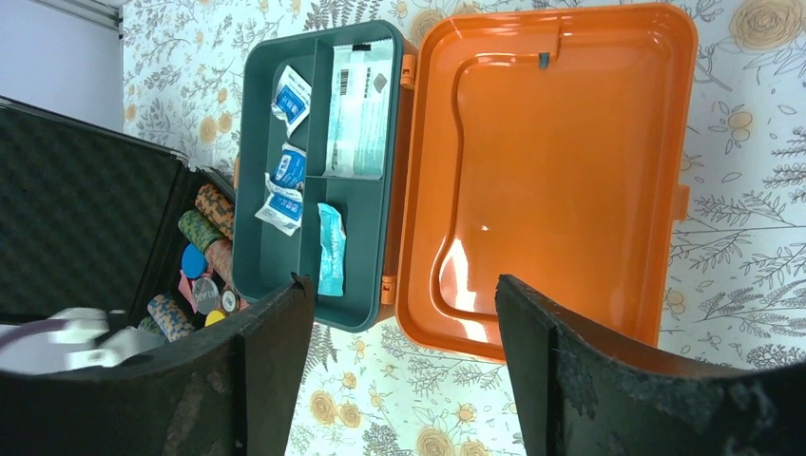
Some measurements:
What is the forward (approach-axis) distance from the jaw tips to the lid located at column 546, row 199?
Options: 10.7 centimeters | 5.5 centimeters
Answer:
10.7 centimeters
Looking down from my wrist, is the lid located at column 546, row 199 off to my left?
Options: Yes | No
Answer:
No
